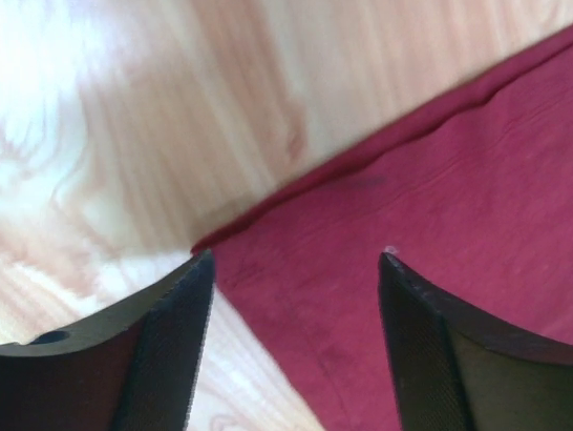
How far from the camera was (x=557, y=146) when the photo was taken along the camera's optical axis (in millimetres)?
184

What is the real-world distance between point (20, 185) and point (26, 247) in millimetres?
23

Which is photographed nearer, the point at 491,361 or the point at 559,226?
the point at 491,361

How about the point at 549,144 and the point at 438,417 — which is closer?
the point at 438,417

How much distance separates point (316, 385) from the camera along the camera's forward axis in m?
0.207

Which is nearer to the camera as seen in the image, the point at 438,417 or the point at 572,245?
the point at 438,417

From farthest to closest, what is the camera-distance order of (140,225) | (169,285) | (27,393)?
(140,225)
(169,285)
(27,393)

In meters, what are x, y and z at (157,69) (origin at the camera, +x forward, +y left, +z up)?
(0.128, 0.040, 0.046)

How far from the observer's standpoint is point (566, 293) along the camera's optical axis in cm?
23.3

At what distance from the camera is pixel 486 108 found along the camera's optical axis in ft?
0.538

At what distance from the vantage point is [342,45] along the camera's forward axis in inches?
5.52

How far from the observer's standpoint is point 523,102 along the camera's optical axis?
0.167 meters

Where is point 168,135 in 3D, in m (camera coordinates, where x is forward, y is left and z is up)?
(0.138, 0.039, 0.027)

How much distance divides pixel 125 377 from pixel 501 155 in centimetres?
17.0

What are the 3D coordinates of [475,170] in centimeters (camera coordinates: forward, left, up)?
(17.7, -8.3, 2.0)

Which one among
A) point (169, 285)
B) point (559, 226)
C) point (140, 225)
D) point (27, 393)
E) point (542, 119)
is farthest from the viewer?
point (559, 226)

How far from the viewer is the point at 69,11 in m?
0.116

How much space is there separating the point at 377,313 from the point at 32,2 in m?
0.177

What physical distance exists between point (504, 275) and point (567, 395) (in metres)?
0.184

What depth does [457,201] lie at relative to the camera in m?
0.182

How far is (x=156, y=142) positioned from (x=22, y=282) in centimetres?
6.9

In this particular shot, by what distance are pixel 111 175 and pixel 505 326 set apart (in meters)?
0.123

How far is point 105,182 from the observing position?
0.139m
